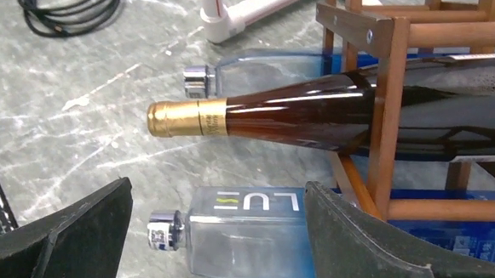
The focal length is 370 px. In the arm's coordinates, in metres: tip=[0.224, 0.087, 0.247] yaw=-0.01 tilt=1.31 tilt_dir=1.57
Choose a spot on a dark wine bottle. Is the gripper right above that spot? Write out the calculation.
Dark wine bottle: pixel (480, 99)
Spot straight below the gripper: (236, 250)
Gap right in the picture ≈ 0.161 m
Gap up in the picture ≈ 0.080 m
Picture right, in the arm's axes = (cos(yaw), sin(yaw)) = (cos(-0.01), sin(-0.01)) = (1.000, -0.010)
Picture up, in the arm's axes = (-sin(yaw), cos(yaw)) = (0.010, 1.000)
Move = gap right × picture right + gap up × picture up = 0.161 × (1.000, -0.010) + 0.080 × (0.010, 1.000) = (0.162, 0.078) m
New position = tip + move = (0.224, 0.087) + (0.162, 0.078) = (0.386, 0.165) m
Distance to move = √(0.162² + 0.078²) = 0.180 m
Lined up (within 0.02 m)? 0.180 ≥ 0.02, so no
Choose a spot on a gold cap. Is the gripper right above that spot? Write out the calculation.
Gold cap: pixel (194, 117)
Spot straight below the gripper: (236, 250)
Gap right in the picture ≈ -0.028 m
Gap up in the picture ≈ 0.090 m
Picture right, in the arm's axes = (cos(yaw), sin(yaw)) = (cos(-0.01), sin(-0.01)) = (1.000, -0.010)
Picture up, in the arm's axes = (-sin(yaw), cos(yaw)) = (0.010, 1.000)
Move = gap right × picture right + gap up × picture up = -0.028 × (1.000, -0.010) + 0.090 × (0.010, 1.000) = (-0.027, 0.090) m
New position = tip + move = (0.224, 0.087) + (-0.027, 0.090) = (0.197, 0.177) m
Distance to move = √((-0.027)² + 0.090²) = 0.094 m
Lined up (within 0.02 m)? 0.094 ≥ 0.02, so no
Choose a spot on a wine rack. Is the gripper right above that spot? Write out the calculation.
Wine rack: pixel (380, 30)
Spot straight below the gripper: (236, 250)
Gap right in the picture ≈ 0.084 m
Gap up in the picture ≈ 0.090 m
Picture right, in the arm's axes = (cos(yaw), sin(yaw)) = (cos(-0.01), sin(-0.01)) = (1.000, -0.010)
Picture up, in the arm's axes = (-sin(yaw), cos(yaw)) = (0.010, 1.000)
Move = gap right × picture right + gap up × picture up = 0.084 × (1.000, -0.010) + 0.090 × (0.010, 1.000) = (0.085, 0.089) m
New position = tip + move = (0.224, 0.087) + (0.085, 0.089) = (0.309, 0.176) m
Distance to move = √(0.085² + 0.089²) = 0.123 m
Lined up (within 0.02 m)? 0.123 ≥ 0.02, so no
